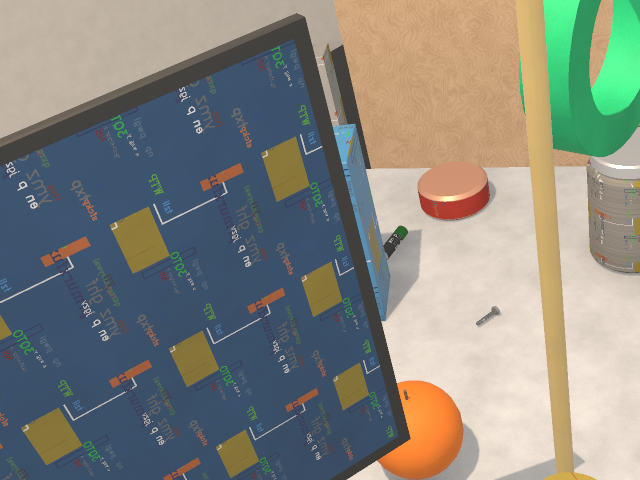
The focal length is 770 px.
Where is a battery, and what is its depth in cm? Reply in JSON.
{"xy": [395, 240], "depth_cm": 89.8}
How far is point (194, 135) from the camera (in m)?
0.380
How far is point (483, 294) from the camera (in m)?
0.808
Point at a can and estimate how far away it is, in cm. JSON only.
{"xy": [453, 190], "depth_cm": 91.3}
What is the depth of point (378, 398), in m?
0.529
